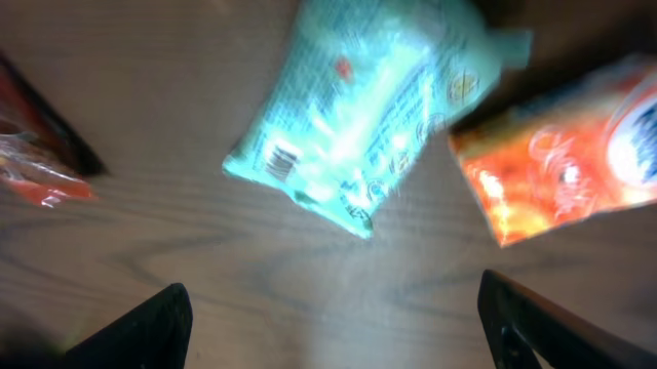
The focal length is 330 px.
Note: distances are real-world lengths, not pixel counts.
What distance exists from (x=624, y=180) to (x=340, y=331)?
192mm

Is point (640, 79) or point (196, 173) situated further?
point (196, 173)

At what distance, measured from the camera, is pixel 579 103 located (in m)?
0.121

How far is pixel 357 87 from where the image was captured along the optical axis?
0.120m

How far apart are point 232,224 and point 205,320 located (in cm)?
10.5

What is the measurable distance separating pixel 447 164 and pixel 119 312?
27.9cm

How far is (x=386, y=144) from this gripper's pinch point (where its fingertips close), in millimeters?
66

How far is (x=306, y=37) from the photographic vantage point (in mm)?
119

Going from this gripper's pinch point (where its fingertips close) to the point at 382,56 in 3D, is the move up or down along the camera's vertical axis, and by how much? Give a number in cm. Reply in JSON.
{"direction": "up", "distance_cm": 7.7}

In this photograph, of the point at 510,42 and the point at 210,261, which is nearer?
the point at 510,42

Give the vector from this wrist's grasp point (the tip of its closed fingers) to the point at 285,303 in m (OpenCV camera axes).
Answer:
(-0.028, 0.051, 0.142)

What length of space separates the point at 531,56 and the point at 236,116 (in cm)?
13.5

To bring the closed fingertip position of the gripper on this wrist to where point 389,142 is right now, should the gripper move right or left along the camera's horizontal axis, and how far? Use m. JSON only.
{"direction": "right", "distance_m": 0.025}

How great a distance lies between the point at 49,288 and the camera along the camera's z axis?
0.269m

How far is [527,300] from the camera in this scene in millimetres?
73

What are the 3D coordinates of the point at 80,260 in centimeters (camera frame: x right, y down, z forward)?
(-18.2, 5.8, 24.6)

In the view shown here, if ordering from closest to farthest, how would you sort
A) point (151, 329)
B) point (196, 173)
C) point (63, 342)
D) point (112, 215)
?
point (151, 329)
point (196, 173)
point (112, 215)
point (63, 342)

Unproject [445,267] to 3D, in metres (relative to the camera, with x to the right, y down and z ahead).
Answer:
(0.072, 0.050, 0.199)

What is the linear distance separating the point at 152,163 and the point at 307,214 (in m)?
0.094

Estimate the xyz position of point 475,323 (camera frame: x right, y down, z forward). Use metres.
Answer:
(0.041, 0.038, 0.089)

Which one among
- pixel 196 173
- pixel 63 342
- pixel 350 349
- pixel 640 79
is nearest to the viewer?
pixel 640 79

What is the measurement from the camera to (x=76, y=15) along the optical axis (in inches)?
6.07

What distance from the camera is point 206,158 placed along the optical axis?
184mm

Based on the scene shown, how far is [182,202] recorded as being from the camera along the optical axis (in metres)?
0.203

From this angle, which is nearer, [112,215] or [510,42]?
[510,42]

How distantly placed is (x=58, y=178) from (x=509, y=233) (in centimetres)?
23.7

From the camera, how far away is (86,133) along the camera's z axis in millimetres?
187
